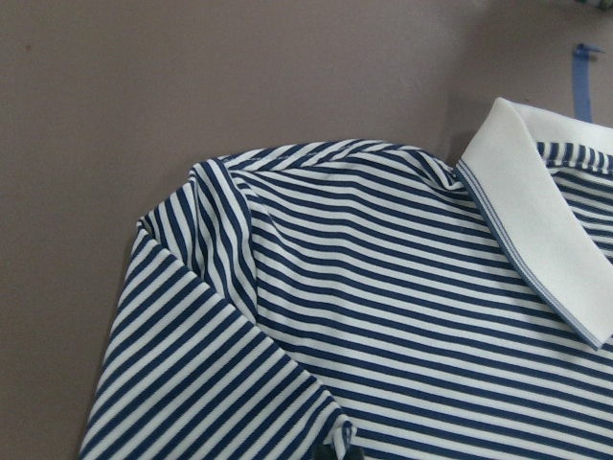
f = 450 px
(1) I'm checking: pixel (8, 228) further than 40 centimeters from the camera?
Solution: No.
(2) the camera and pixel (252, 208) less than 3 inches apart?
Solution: No.
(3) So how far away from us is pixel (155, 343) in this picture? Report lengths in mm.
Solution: 166 millimeters, roughly.
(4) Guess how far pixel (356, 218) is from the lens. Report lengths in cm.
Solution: Approximately 19.7 centimeters.
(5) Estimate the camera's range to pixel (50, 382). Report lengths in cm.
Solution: 16.4 centimeters or so.
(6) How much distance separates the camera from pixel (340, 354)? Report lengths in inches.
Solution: Looks like 7.1 inches.
